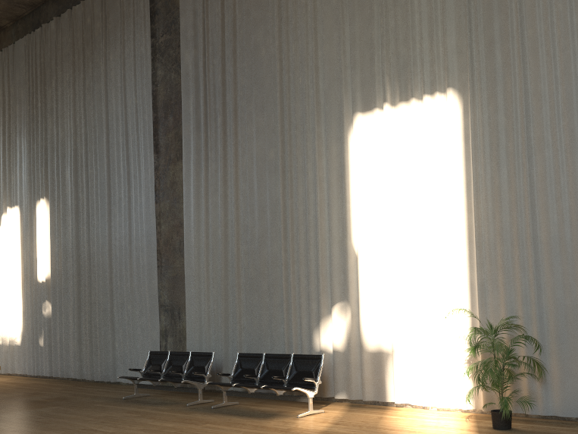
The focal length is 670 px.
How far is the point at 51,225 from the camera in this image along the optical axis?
1633cm

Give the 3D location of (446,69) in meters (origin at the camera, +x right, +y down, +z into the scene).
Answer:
(2.17, -2.01, 9.34)

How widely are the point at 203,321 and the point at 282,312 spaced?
2074mm

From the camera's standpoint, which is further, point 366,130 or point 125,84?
point 125,84

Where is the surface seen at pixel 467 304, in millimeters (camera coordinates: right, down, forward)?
(2397, 1173, 8808)

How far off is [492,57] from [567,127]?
1.45m

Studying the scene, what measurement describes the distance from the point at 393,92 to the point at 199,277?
509 centimetres

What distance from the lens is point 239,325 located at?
1169 cm

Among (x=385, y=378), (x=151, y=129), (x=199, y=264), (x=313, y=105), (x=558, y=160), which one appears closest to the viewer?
(x=558, y=160)

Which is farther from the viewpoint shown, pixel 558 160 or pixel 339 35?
pixel 339 35

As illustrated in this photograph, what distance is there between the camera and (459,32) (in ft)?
30.5

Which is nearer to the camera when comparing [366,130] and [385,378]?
[385,378]

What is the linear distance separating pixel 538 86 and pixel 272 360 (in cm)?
537

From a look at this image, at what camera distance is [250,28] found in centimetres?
1214

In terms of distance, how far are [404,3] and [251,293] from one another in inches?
206

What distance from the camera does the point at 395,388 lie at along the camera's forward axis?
9.33 meters

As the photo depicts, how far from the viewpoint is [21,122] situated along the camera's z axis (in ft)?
58.2

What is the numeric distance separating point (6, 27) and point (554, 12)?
1537 cm

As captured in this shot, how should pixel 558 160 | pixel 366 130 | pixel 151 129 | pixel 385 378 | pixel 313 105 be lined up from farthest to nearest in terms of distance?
pixel 151 129 → pixel 313 105 → pixel 366 130 → pixel 385 378 → pixel 558 160

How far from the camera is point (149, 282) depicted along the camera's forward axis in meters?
13.6

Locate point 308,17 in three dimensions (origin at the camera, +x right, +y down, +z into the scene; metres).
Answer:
(0.33, -3.21, 11.24)

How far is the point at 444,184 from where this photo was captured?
922 cm

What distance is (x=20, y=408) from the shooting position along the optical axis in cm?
1101
